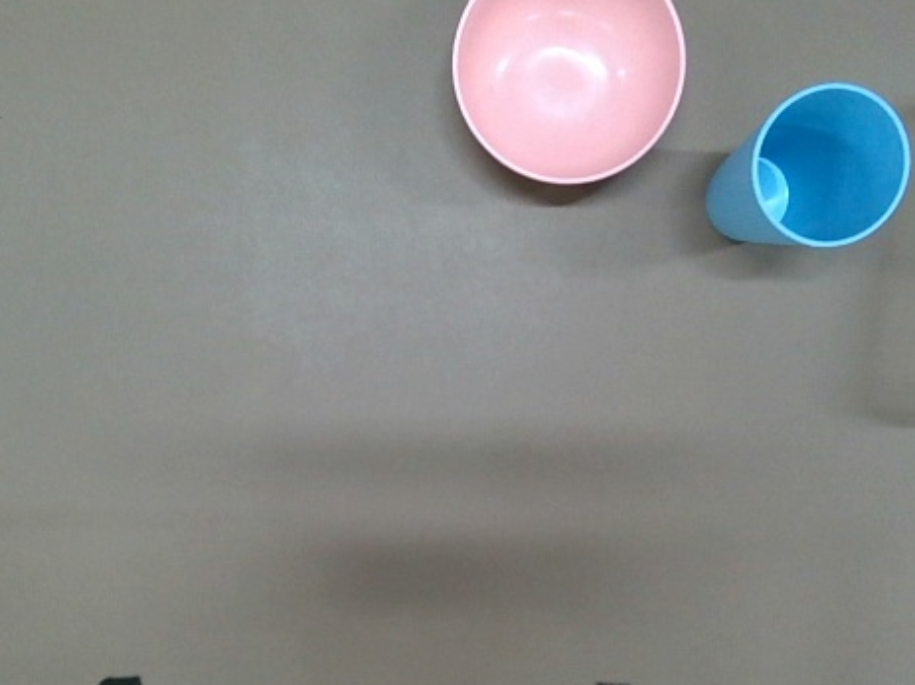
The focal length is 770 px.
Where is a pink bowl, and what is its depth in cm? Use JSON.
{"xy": [568, 58], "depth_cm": 47.1}
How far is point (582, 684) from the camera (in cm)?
54.1
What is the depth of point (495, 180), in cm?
49.5
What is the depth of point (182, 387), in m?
0.51
